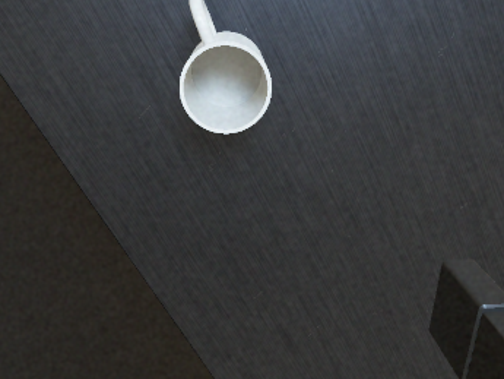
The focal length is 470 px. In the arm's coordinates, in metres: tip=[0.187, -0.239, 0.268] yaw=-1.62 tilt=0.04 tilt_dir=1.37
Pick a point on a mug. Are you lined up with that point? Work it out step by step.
Mug: at (224, 78)
Where the gripper would land: (228, 72)
Offset right in the image: about -0.003 m
Offset up in the image: about -0.006 m
Image right, in the arm's axes = (cos(yaw), sin(yaw)) = (cos(-1.62), sin(-1.62)) = (-0.049, -0.999)
Image up, in the arm's axes = (-sin(yaw), cos(yaw)) = (0.999, -0.049)
Move = offset right * image right + offset up * image up = -0.003 * (-0.049, -0.999) + (-0.006) * (0.999, -0.049) = (-0.006, 0.003) m
New position = tip + move = (0.187, -0.239) + (-0.006, 0.003) = (0.181, -0.236) m
Length of the move = sqrt((-0.006)^2 + 0.003^2) = 0.007 m
Lined up (within 0.02 m)? 0.007 < 0.02, so yes
